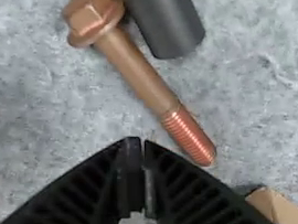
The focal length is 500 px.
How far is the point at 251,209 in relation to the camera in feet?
0.333

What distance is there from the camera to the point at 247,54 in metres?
0.169

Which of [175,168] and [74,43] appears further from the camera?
[74,43]

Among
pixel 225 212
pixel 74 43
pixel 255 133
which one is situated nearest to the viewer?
pixel 225 212

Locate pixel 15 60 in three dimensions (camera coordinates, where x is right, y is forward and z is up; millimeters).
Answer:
(-45, 169, 17)

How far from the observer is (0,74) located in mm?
172

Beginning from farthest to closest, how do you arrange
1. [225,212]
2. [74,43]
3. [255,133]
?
[255,133] → [74,43] → [225,212]

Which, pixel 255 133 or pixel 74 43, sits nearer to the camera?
pixel 74 43

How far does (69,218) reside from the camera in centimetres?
10.2

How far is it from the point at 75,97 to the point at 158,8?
52 millimetres

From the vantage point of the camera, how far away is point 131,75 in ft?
0.522

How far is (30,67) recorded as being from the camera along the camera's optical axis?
171 mm

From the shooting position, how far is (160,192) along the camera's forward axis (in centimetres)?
11.2

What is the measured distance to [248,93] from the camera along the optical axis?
0.178 metres

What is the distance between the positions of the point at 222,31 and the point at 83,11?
0.048m

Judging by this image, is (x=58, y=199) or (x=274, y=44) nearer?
(x=58, y=199)

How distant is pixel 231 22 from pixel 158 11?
3.1 centimetres

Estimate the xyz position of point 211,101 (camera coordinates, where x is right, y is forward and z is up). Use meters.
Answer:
(0.022, 0.179, 0.004)

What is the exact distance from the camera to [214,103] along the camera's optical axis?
0.590 ft

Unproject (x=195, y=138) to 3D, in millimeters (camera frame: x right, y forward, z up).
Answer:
(17, 178, -9)

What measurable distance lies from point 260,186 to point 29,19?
0.110 meters

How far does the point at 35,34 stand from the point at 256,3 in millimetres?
72
